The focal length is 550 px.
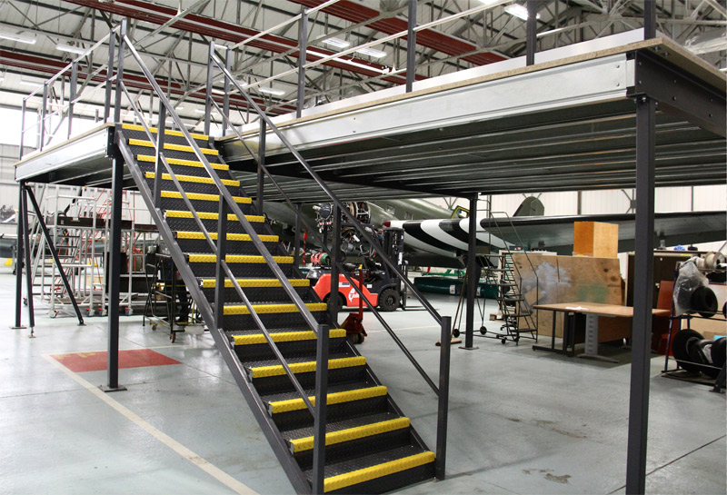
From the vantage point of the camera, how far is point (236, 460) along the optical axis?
4.14 m

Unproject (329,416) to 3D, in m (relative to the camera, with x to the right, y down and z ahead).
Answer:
(-0.25, 1.25, 4.07)

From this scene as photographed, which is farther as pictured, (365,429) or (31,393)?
(31,393)

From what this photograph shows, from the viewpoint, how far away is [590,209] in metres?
23.6

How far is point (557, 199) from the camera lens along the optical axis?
81.7 ft

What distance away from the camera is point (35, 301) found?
1370 cm

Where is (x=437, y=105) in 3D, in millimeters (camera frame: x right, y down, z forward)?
(568, -1088, 4223)

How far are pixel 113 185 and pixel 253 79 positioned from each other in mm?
17914

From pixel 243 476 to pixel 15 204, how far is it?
111ft

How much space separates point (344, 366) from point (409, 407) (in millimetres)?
1632

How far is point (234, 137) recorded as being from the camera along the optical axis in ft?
21.4

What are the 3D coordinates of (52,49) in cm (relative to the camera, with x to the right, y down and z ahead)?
(-1141, -726, 2017)

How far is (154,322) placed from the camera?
10305 millimetres

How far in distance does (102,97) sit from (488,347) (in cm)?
2407

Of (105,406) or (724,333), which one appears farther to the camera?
(724,333)

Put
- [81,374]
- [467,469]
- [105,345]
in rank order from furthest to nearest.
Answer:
[105,345]
[81,374]
[467,469]

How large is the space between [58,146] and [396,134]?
5157mm

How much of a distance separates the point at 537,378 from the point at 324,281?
20.1 ft

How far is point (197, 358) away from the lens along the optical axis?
791cm

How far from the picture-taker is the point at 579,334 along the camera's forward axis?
9875 millimetres

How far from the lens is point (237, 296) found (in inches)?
198

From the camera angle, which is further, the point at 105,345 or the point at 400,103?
the point at 105,345

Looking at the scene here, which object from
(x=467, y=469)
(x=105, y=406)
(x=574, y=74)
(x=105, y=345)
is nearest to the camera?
(x=574, y=74)
